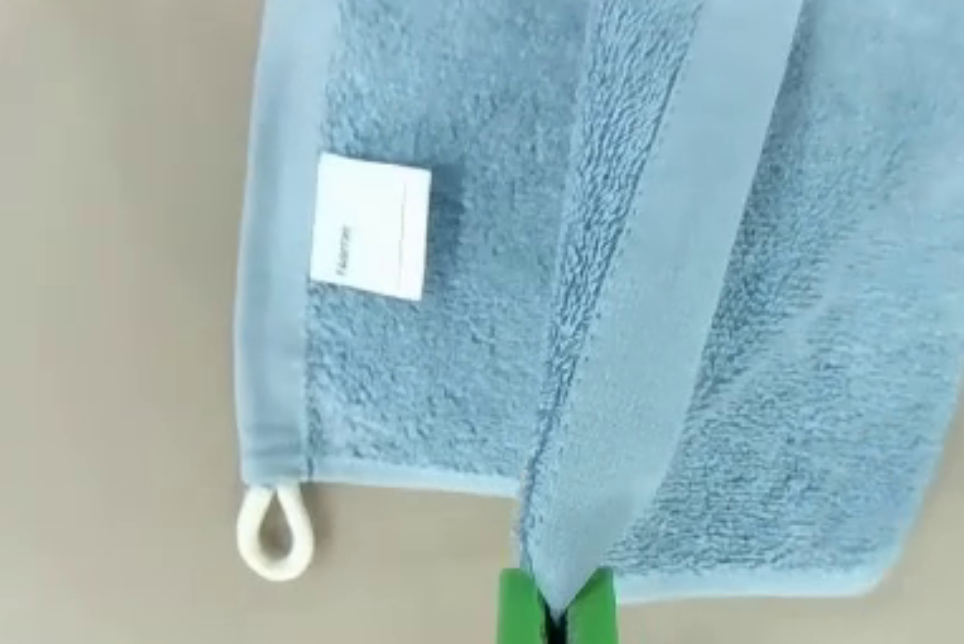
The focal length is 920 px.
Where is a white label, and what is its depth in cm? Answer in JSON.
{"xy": [377, 226], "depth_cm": 22.1}
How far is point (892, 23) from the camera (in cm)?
20.6
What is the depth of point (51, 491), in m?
0.247
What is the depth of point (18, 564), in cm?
25.6
